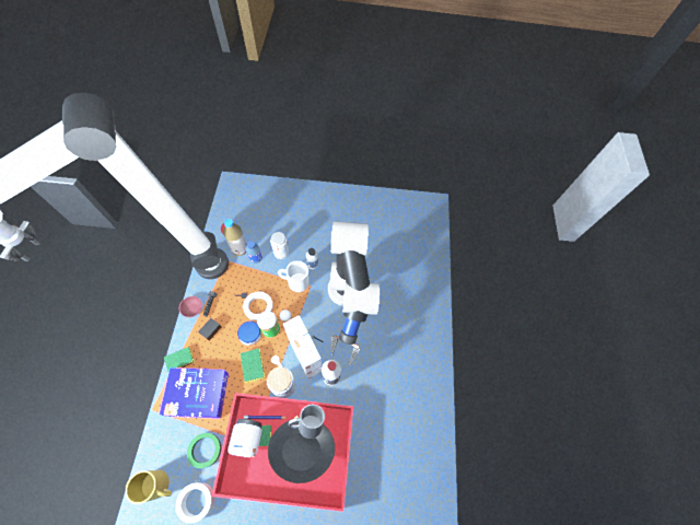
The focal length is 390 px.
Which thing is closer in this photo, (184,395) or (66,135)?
(66,135)

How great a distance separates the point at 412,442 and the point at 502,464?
0.823m

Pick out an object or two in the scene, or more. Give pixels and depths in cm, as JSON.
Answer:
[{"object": "mug", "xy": [310, 419], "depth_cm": 130.3}, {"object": "sponge", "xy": [179, 359], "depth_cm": 139.3}, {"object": "jar", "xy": [279, 245], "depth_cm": 151.9}]

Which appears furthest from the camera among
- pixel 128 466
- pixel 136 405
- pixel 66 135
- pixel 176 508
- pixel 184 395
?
pixel 136 405

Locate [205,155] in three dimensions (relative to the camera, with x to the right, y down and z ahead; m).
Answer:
(-0.978, -0.720, 2.620)

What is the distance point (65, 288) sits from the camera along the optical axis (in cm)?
216.2

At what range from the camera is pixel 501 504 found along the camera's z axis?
5.878ft

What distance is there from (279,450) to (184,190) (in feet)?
6.029

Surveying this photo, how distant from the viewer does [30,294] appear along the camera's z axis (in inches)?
84.11

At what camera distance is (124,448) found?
1.824 metres

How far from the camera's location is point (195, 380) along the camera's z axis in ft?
4.373

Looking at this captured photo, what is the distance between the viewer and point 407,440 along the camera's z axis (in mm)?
1335

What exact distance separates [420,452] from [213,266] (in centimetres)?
100.7

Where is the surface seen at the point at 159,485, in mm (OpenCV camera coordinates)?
(-577, 673, 1174)

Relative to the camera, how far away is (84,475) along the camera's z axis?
1770 millimetres

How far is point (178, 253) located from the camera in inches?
90.10

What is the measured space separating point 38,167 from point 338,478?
1.210 metres

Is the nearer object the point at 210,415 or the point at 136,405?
the point at 210,415
